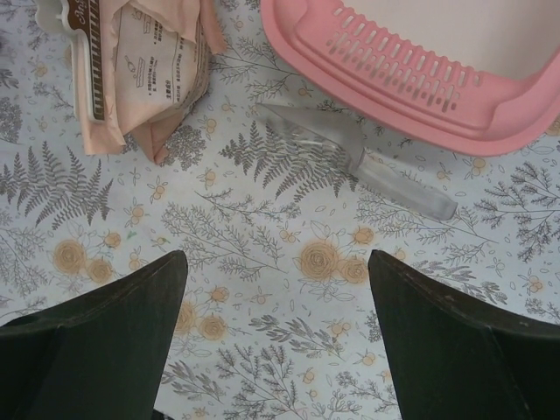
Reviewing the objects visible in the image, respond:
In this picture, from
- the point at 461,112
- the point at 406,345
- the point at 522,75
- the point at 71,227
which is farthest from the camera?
the point at 71,227

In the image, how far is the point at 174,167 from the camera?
392 millimetres

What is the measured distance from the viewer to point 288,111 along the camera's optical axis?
383mm

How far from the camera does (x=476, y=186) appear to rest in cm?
36.9

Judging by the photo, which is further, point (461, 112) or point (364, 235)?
point (364, 235)

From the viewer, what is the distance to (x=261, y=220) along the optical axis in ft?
1.262

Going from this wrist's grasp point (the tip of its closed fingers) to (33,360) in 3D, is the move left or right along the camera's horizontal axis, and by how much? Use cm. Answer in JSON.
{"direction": "left", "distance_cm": 4.1}

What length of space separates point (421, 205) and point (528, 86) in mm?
144

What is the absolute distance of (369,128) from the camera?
37.8cm

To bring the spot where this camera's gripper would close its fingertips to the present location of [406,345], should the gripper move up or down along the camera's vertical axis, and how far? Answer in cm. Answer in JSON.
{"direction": "down", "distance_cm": 2.1}

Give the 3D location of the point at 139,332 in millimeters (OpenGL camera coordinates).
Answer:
(-42, -35, -101)

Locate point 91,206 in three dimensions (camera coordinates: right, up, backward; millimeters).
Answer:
(-221, 9, -399)

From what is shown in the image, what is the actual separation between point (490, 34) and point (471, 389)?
0.416m

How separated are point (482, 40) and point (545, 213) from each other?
197 mm

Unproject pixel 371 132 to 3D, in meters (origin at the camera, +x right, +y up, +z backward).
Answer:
(0.100, 0.089, -0.378)

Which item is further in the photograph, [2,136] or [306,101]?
[2,136]

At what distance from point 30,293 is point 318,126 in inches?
15.28

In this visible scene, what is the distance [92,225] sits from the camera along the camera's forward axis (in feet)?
1.307

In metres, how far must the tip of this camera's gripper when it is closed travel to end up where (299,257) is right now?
0.235

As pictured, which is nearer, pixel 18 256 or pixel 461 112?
pixel 461 112

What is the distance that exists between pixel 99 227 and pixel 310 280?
0.251 metres

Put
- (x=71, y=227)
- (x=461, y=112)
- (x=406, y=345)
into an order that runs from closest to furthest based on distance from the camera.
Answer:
(x=406, y=345)
(x=461, y=112)
(x=71, y=227)

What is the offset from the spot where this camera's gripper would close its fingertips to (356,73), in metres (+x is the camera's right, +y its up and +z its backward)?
(0.065, 0.137, -0.138)

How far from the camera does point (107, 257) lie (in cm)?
39.6

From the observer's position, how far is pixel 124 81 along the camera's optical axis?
0.897 ft

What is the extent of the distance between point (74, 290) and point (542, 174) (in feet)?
1.767

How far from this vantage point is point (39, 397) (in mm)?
63
